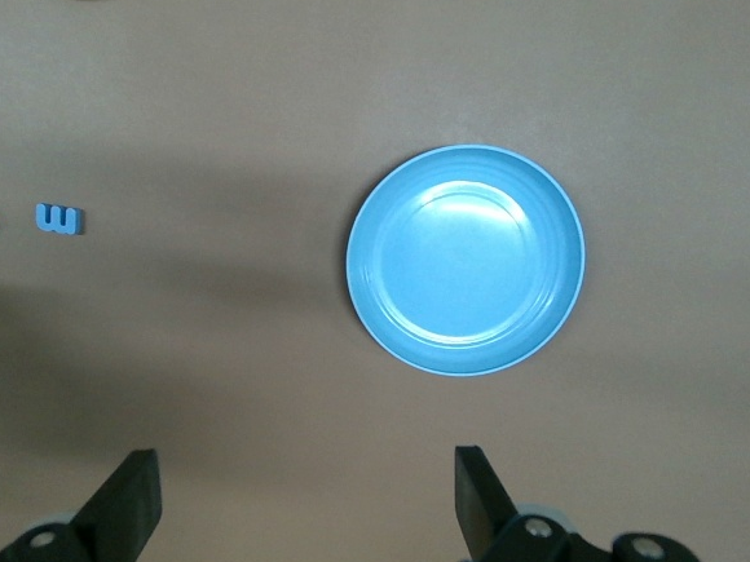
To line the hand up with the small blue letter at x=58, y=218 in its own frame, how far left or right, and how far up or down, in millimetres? 238 millimetres left, 74 millimetres up
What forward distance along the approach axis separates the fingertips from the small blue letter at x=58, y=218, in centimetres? about 29.2 centimetres
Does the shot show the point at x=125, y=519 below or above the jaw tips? below
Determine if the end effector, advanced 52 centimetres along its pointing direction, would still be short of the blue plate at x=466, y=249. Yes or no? no
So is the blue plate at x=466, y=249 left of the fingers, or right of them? right
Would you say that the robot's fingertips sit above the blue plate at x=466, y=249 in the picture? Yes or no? no
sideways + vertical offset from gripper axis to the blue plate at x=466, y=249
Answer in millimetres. 121 millimetres right, 47 millimetres up
